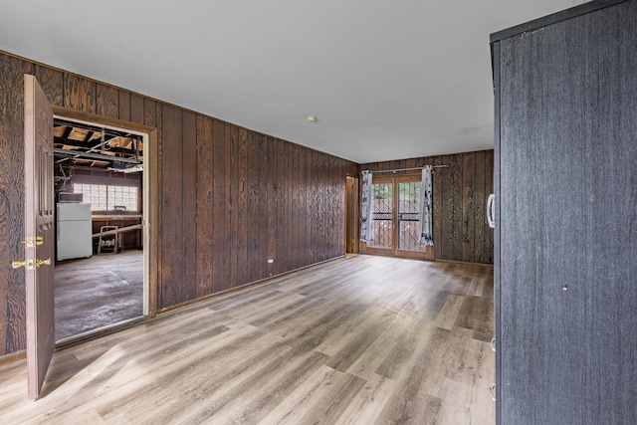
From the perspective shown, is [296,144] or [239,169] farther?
[296,144]

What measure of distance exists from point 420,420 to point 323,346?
956 mm

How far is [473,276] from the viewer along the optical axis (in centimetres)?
472

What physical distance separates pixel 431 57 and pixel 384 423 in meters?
2.46

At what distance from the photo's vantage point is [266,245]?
4379 mm

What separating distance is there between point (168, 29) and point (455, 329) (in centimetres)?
336

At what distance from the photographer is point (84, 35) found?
1.83 m

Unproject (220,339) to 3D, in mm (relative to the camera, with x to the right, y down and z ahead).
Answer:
(-864, 1123, 2438)

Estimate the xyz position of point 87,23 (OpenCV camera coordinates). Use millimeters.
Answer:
(-1441, -1178, 1723)

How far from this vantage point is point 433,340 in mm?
2436

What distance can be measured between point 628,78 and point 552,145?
0.24 metres

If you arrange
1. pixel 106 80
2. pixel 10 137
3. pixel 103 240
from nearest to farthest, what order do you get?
pixel 10 137, pixel 106 80, pixel 103 240

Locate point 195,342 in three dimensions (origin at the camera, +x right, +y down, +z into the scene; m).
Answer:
(-1.06, 1.12, 2.38)

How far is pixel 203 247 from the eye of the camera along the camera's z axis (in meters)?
3.45

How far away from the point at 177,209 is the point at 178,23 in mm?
1988

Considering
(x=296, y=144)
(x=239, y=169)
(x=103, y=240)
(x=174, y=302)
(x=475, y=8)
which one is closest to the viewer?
(x=475, y=8)

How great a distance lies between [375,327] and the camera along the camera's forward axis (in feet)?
8.85

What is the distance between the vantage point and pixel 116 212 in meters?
7.88

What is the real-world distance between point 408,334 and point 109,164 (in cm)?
806

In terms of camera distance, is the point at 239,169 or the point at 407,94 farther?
the point at 239,169

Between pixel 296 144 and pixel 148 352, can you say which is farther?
pixel 296 144

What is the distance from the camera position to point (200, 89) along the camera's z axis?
8.84 feet

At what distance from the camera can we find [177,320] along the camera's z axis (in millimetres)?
2848
